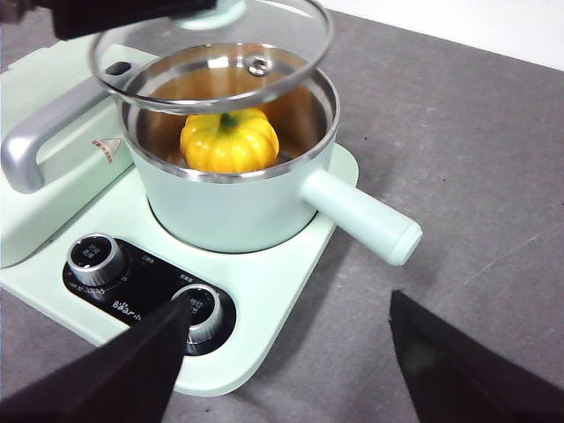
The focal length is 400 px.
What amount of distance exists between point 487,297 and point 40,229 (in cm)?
37.0

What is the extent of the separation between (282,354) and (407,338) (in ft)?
0.747

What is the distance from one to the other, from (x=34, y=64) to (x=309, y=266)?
34.4 cm

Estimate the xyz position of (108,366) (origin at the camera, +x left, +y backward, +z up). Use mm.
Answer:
(36, -81, -32)

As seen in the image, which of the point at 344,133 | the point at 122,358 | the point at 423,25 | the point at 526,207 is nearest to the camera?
the point at 122,358

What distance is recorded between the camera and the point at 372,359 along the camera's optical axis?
0.316 metres

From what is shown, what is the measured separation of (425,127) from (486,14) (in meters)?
0.250

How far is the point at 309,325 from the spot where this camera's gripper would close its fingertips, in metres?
0.219

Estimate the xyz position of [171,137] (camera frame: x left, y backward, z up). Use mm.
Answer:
(98, -332, 61)

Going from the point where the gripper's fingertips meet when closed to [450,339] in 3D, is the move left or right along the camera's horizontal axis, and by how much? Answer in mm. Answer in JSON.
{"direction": "right", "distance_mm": 35}

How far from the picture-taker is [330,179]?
10.70 inches

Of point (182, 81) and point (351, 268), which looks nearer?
point (182, 81)

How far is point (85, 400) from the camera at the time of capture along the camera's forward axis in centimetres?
7.1

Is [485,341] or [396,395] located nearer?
[396,395]

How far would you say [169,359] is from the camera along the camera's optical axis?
0.105 metres

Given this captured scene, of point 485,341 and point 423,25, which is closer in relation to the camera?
point 485,341

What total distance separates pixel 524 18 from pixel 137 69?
55.7 cm

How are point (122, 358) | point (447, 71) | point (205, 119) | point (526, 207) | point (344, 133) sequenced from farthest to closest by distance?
point (447, 71), point (344, 133), point (526, 207), point (205, 119), point (122, 358)

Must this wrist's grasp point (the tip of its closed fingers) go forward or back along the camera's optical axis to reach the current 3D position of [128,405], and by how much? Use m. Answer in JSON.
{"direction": "back", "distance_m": 0.038}

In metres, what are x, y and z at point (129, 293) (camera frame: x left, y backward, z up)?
(0.112, -0.279, -0.058)

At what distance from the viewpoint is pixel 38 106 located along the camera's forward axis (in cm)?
35.5

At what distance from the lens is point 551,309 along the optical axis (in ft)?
1.146

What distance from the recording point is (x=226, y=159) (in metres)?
0.312

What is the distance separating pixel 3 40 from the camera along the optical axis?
0.592 metres

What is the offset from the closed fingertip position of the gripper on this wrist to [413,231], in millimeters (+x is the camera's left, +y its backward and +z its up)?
(-75, -120, 17)

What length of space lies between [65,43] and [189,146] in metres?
0.230

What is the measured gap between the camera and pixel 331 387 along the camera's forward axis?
30.1cm
